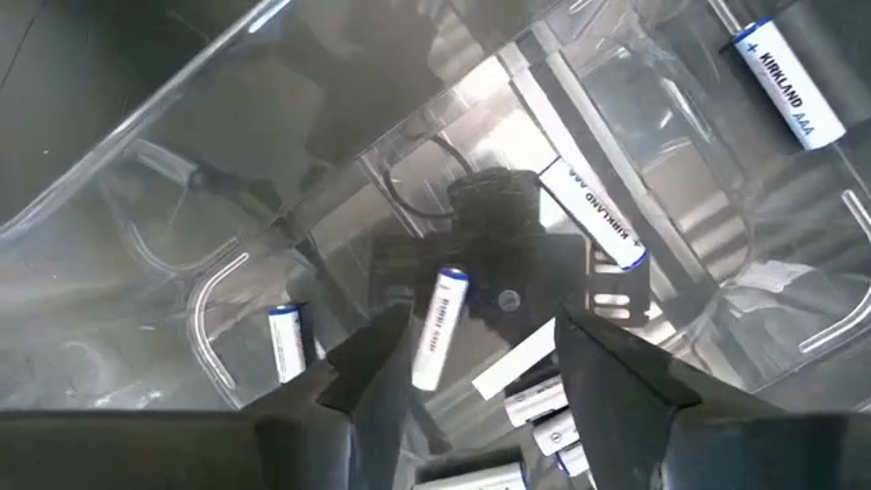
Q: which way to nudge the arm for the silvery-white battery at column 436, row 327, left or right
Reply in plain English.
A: Relative to the end effector, the silvery-white battery at column 436, row 327 falls on the left.
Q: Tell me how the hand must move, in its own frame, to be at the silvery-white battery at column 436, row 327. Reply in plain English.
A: The hand-frame displacement from the fingertips to the silvery-white battery at column 436, row 327 is 1.1 cm to the left, 2.9 cm down and 4.6 cm forward.
